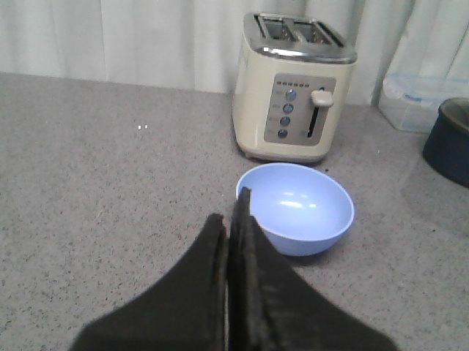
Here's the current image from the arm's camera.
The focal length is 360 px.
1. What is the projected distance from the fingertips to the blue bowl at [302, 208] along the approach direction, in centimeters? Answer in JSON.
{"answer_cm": 30.8}
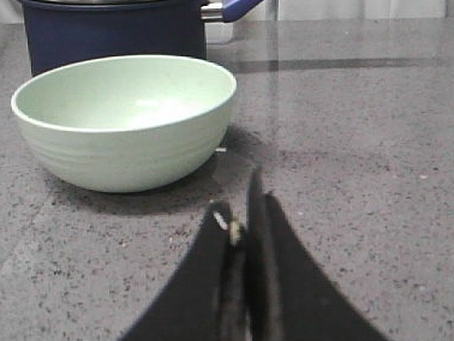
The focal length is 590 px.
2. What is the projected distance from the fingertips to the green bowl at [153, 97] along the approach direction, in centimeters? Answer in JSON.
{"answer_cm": 29.0}
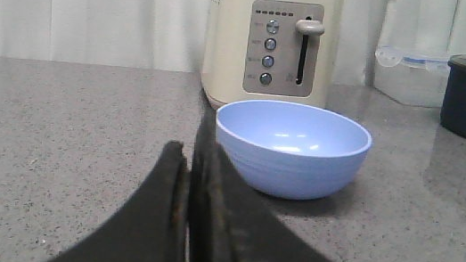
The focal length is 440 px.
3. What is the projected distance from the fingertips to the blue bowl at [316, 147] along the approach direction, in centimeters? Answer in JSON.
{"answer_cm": 27.2}
